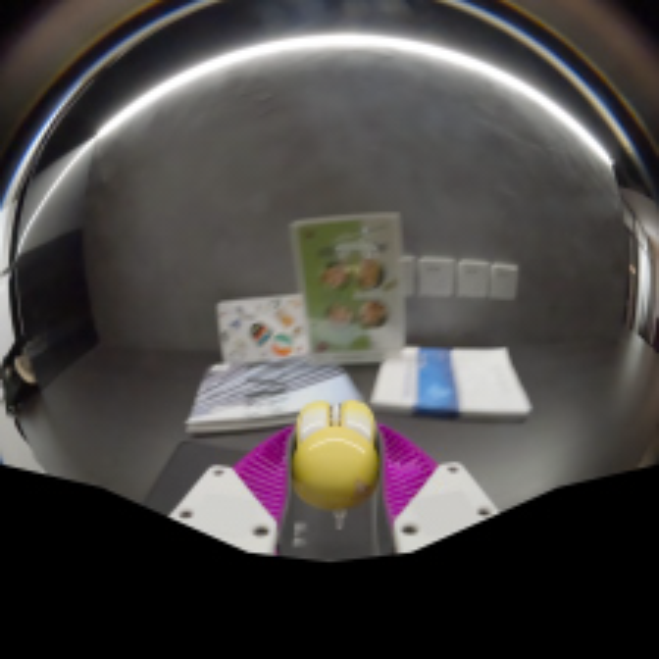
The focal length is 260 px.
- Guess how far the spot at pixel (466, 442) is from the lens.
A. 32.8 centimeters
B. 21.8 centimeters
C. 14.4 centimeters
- A
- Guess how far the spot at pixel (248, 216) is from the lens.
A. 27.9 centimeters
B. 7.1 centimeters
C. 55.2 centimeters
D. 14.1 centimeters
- C
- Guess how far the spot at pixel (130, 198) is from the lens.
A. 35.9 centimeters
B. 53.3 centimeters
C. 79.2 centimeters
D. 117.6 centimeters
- B
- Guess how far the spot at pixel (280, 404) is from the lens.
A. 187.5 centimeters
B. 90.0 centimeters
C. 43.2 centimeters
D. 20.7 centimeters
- C
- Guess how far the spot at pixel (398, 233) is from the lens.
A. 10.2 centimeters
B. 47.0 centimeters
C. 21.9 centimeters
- B
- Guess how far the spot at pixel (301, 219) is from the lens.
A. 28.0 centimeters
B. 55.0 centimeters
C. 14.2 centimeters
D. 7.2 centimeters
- B
